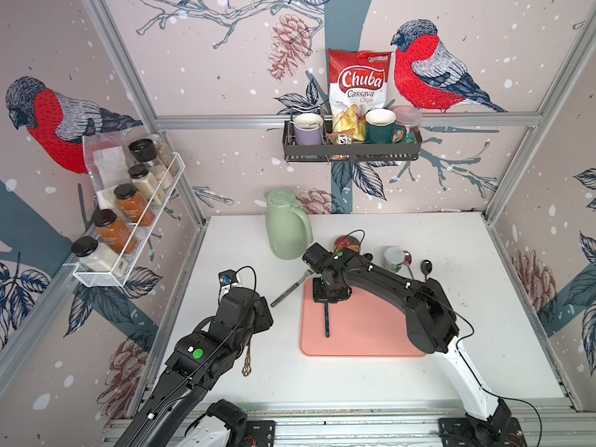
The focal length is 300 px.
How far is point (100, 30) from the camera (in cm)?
74.6
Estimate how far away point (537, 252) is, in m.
1.011
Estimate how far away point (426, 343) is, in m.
0.583
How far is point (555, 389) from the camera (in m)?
0.829
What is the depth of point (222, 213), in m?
1.261
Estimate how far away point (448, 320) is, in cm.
61.5
